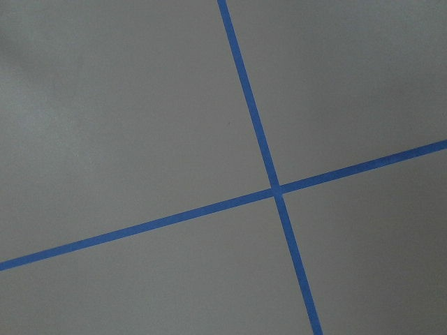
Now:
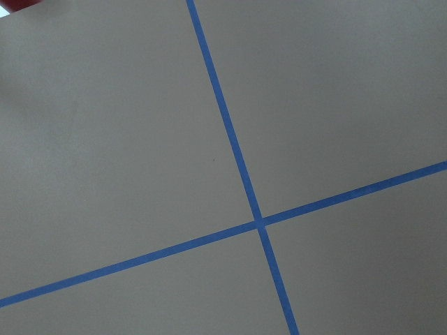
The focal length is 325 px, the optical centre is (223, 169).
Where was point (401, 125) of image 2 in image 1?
[430, 92]
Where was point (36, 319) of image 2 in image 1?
[37, 285]
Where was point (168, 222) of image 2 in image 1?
[179, 188]
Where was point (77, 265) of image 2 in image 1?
[81, 230]
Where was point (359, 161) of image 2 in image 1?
[384, 128]
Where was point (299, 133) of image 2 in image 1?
[322, 97]
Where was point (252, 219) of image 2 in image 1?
[269, 186]
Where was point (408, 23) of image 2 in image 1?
out of view
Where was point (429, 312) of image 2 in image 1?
out of view
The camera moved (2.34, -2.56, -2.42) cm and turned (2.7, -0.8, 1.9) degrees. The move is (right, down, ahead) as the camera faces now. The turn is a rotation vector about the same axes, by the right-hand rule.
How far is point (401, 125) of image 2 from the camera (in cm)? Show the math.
Match in image 1: (430, 92)
Lens distortion: small
Without the rotation = (430, 92) rotated by (-2.7, 0.8, -1.9) degrees = (432, 101)
Disparity in x = 432 - 401 = 31 px
Pixels from centre = 432 - 223 = 209 px
Depth = (focal length × move right - pixels from centre × move ahead) / disparity = (325 × 2.34 - 209 × (-2.42)) / 31 = (760.5 - (-505.78)) / 31 = 1266.28 / 31 = 40.8 cm
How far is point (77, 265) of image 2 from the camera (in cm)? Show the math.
Match in image 1: (81, 230)
Lens distortion: small
Without the rotation = (81, 230) rotated by (-2.7, 0.8, -1.9) degrees = (87, 250)
Disparity in y = 250 - 265 = -15 px
Pixels from centre = 250 - 169 = 81 px
Depth = (focal length × move down - pixels from centre × move ahead) / disparity = (325 × (-2.56) - 81 × (-2.42)) / (-15) = (-832 - (-196.02)) / (-15) = -635.98 / (-15) = 42.4 cm
